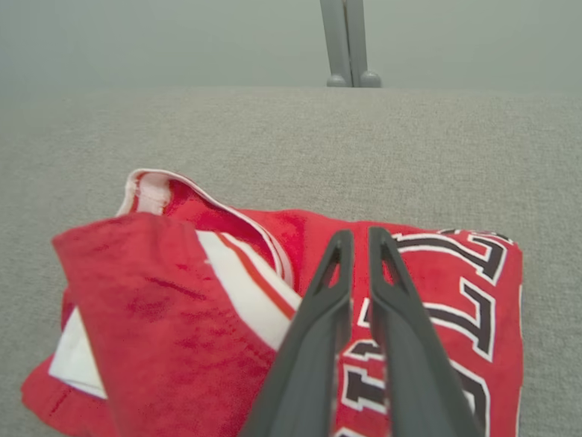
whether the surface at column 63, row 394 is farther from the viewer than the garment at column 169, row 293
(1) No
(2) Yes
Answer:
2
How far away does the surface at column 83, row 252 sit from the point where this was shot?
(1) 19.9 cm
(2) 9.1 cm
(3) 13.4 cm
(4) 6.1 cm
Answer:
3
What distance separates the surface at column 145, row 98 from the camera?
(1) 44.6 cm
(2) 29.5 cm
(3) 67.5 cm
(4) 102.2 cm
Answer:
1
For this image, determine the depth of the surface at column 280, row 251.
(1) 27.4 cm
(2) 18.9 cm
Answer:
2
